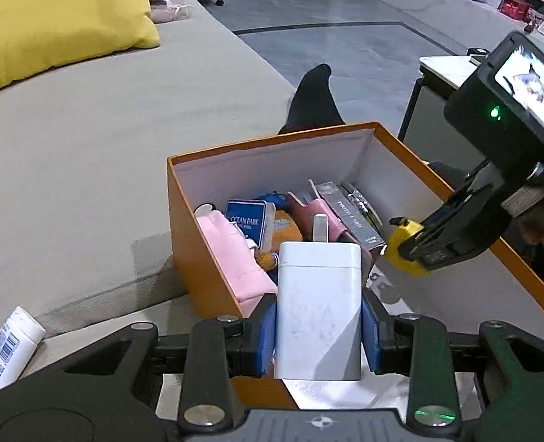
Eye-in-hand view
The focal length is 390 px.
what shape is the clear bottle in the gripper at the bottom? rectangular with rounded shoulders
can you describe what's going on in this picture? a black gripper is holding a clear bottle in front of an open box with a mix of small items inside. another black gripper reaches in from the right with something yellow. the box is next to a light grey padded seat or bed.
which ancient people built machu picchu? the inca built it in the 15th century.
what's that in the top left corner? it's a yellow cushion.
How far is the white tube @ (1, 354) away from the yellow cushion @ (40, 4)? approx. 629 mm
